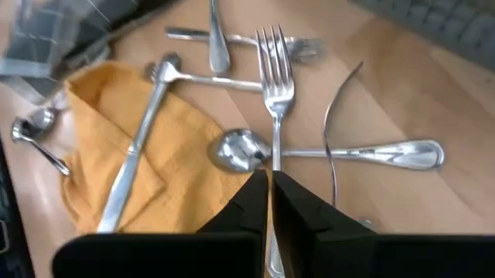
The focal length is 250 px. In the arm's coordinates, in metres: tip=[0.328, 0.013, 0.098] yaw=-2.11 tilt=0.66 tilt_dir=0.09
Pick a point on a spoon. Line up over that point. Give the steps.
Spoon: at (321, 153)
Where the gripper would land: (313, 178)
Gap right in the image ≈ 0.007 m
Gap up in the image ≈ 0.019 m
Image right, in the arm's axes = (cos(yaw), sin(yaw)) = (cos(-2.11), sin(-2.11)) = (-0.513, -0.858)
Image up, in the arm's axes = (-sin(yaw), cos(yaw)) = (0.858, -0.513)
Move = gap right × image right + gap up × image up = 0.007 × (-0.513, -0.858) + 0.019 × (0.858, -0.513) = (0.013, -0.016) m
New position = tip + move = (0.328, 0.013) + (0.013, -0.016) = (0.341, -0.003) m
Distance to move = √(0.013² + (-0.016)²) = 0.021 m
Lined up to begin with (within 0.02 m)? 0.021 ≥ 0.02, so no
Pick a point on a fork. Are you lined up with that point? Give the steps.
Fork: at (276, 92)
Where the gripper would land: (313, 178)
Gap right in the image ≈ -0.027 m
Gap up in the image ≈ 0.072 m
Image right, in the arm's axes = (cos(yaw), sin(yaw)) = (cos(-2.11), sin(-2.11)) = (-0.513, -0.858)
Image up, in the arm's axes = (-sin(yaw), cos(yaw)) = (0.858, -0.513)
Move = gap right × image right + gap up × image up = -0.027 × (-0.513, -0.858) + 0.072 × (0.858, -0.513) = (0.076, -0.014) m
New position = tip + move = (0.328, 0.013) + (0.076, -0.014) = (0.404, -0.001) m
Distance to move = √(0.076² + (-0.014)²) = 0.077 m
Lined up (within 0.02 m)? 0.077 ≥ 0.02, so no
